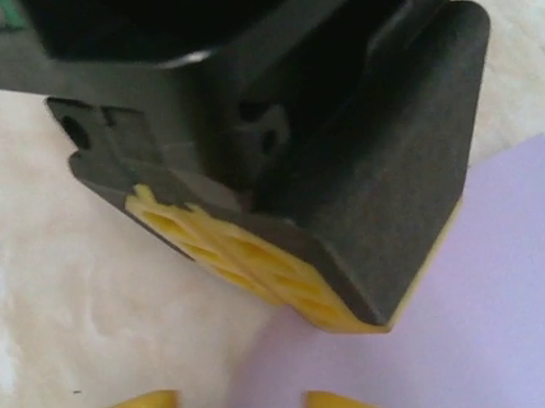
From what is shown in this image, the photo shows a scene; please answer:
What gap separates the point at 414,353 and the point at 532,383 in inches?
1.77

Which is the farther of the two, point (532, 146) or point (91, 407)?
point (532, 146)

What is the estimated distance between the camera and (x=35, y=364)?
121 mm

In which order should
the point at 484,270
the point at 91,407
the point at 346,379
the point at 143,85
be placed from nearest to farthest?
1. the point at 143,85
2. the point at 91,407
3. the point at 346,379
4. the point at 484,270

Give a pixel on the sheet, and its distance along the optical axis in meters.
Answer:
[526, 324], 0.180 meters

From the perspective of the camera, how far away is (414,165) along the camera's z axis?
0.076 meters

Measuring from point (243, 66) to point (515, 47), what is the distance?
0.253 metres

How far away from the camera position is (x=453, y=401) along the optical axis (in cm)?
15.6

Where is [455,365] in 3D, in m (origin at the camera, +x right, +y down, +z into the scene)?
(0.059, 0.052, 0.162)

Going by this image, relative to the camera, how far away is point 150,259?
0.473 feet

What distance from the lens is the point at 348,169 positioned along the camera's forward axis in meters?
0.065

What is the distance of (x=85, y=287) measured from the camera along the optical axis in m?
0.134

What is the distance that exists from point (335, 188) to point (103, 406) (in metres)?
0.094

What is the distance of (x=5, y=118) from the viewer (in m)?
0.150

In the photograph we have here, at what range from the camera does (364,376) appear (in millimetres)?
150

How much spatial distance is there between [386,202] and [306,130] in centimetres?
1.5

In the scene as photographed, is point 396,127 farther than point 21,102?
No

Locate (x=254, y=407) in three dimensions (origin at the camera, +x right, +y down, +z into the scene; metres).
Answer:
(-0.005, 0.056, 0.134)
